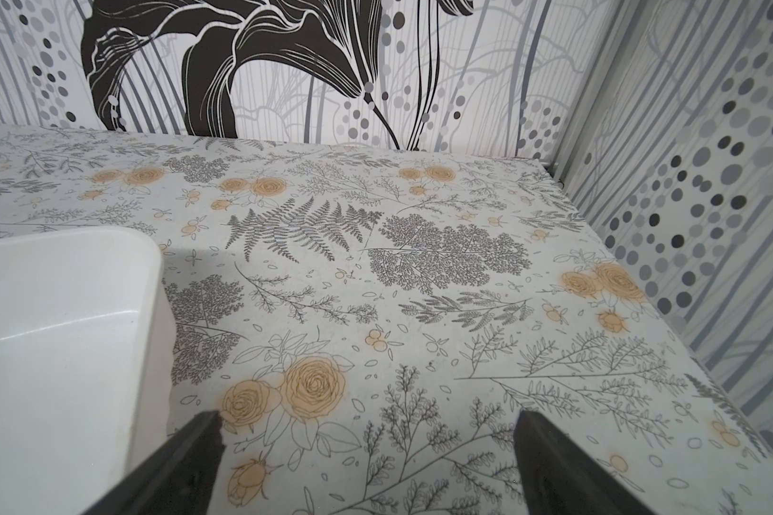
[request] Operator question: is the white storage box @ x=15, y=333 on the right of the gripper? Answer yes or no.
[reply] No.
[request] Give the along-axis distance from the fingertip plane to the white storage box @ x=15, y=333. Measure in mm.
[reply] About 97mm.
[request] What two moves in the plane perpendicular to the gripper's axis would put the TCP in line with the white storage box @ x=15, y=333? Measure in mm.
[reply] Left: 230mm / down: 51mm.
